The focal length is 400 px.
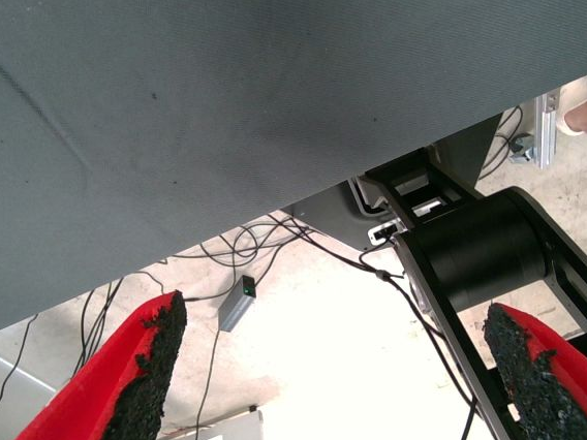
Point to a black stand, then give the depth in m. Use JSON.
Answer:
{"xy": [479, 255], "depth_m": 0.474}

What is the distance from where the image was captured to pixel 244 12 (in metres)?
0.164

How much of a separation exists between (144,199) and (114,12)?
0.088m

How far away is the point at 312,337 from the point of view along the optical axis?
5.593 feet

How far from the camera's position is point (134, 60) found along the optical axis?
16.9 cm

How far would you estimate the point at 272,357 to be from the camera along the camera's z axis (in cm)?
176.0

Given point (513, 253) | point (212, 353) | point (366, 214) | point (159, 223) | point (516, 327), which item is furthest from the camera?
point (212, 353)

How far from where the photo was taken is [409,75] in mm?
191

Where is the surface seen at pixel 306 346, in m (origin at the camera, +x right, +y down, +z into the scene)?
(0.056, 0.547, 1.739)

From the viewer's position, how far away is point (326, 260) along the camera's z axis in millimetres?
1460

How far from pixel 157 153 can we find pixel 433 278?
368mm

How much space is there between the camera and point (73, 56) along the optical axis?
164 millimetres

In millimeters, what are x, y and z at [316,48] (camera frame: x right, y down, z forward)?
(10, -76, 177)

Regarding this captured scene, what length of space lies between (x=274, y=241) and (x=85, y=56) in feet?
3.986

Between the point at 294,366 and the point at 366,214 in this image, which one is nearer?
the point at 366,214

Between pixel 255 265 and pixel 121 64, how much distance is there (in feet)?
4.203

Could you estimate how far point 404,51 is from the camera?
0.184 meters

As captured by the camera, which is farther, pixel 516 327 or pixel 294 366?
pixel 294 366
